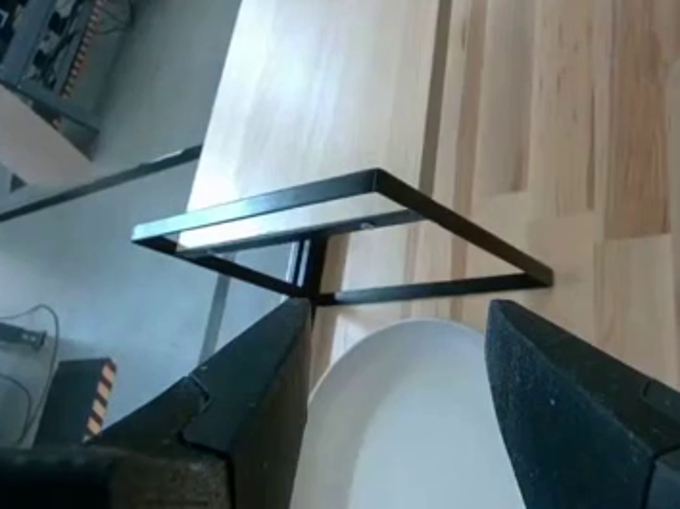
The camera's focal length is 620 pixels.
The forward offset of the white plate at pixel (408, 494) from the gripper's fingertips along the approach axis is 21.9 cm.
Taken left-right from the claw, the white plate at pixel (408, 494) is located 2.7 cm right.
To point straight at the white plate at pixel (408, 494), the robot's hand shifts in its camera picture down.
